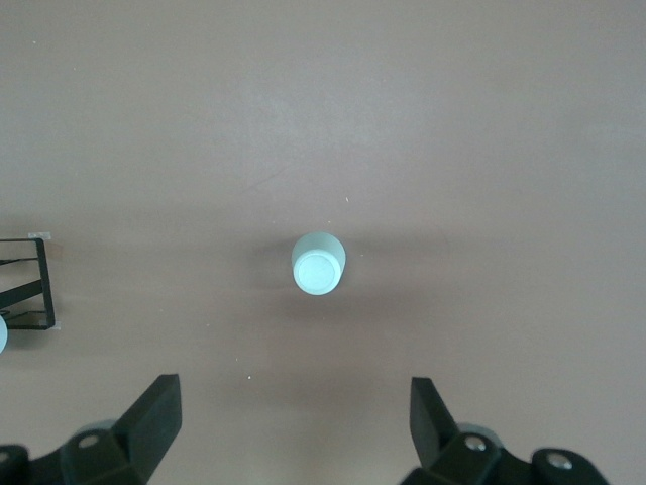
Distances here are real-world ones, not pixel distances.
Euclidean distance the point at (38, 83) to the point at (58, 431)	51cm
camera depth of the point at (38, 83)	51cm
the point at (58, 431) z-depth	59cm
depth of the point at (476, 398)	58cm
the point at (291, 181) distance from lens	53cm
viewer distance to the point at (298, 374)	58cm
